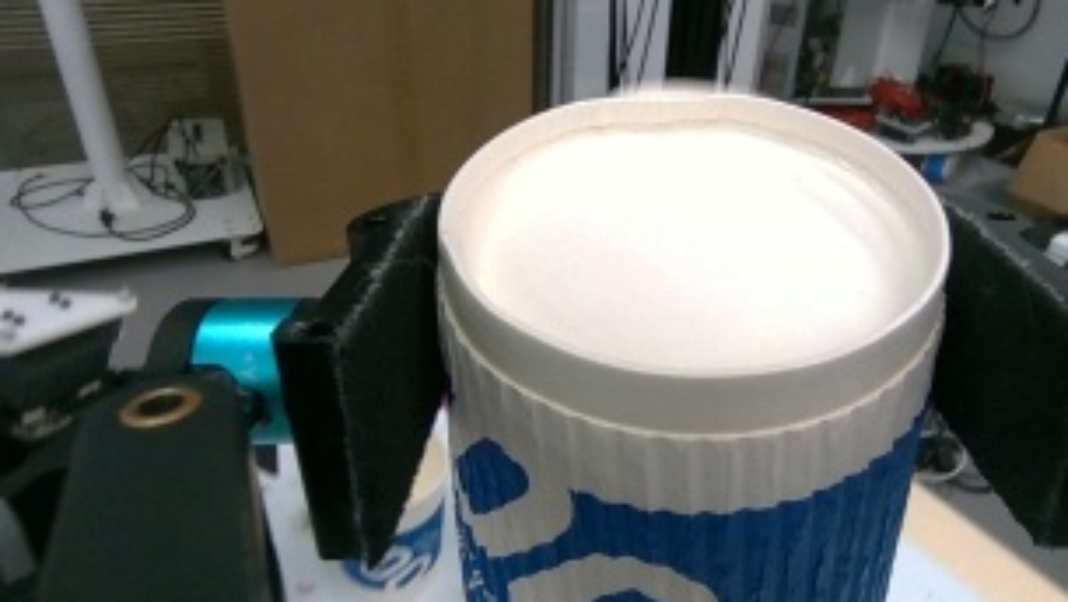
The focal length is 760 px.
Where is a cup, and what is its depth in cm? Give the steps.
Position in the image: (695, 243)
Edges: (453, 400), (922, 400)
Apparent size = 922 - 453 = 469 px
Real size: about 5.5 cm
Distance from the camera = focal length * real size / apparent size = 760 * 5.5 / 469 = 8.9 cm
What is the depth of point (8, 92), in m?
2.218
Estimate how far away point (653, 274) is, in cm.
8.8
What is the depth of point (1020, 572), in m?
0.520
